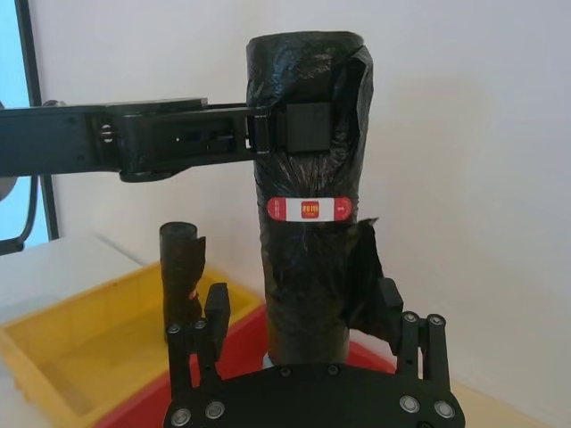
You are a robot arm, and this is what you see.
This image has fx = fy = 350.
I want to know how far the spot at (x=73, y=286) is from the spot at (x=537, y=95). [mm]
Close to 647 mm.

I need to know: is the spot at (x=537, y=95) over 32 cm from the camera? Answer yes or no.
No

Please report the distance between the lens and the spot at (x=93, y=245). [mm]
682 mm, roughly.

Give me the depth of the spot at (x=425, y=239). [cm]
About 32.2 cm from the camera.

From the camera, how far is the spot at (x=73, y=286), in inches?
Depth: 22.5 in.

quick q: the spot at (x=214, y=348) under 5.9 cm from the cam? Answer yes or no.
No

